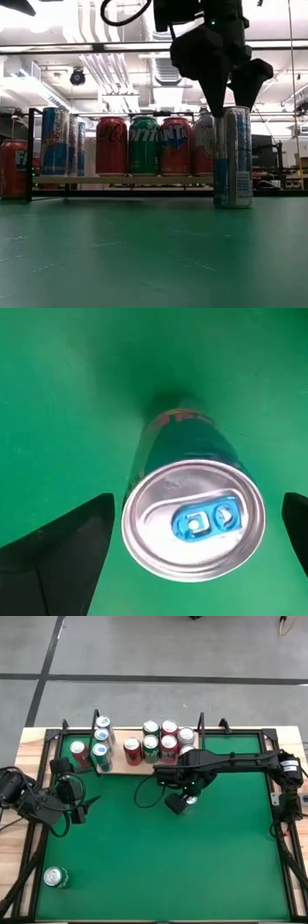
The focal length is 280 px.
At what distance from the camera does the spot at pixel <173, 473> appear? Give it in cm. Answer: about 9.7 centimeters
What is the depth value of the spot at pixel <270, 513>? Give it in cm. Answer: about 25.3 centimeters
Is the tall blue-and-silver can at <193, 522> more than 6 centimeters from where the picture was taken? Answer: yes
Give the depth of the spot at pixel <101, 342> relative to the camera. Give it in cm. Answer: about 20.5 centimeters
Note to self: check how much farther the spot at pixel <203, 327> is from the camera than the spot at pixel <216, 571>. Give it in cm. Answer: about 9.0 centimeters
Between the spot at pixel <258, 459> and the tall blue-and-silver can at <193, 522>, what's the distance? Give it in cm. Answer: about 15.6 centimeters
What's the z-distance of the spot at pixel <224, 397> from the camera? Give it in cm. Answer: about 21.6 centimeters
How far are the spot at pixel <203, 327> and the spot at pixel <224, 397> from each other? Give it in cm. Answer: about 5.4 centimeters
